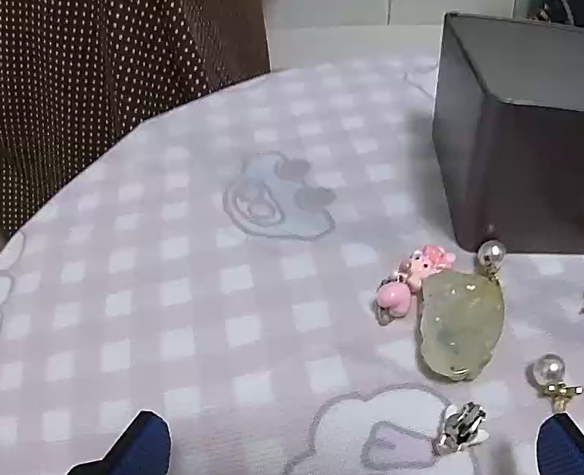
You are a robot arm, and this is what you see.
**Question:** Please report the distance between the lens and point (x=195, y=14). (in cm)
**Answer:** 57.6 centimeters

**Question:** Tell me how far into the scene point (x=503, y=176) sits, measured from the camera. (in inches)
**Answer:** 5.9 inches

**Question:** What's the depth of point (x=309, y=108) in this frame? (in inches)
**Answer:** 10.5 inches

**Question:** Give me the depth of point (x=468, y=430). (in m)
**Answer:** 0.125 meters

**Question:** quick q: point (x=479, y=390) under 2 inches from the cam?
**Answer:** no

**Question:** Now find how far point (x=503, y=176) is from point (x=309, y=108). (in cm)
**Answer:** 14.2 centimeters

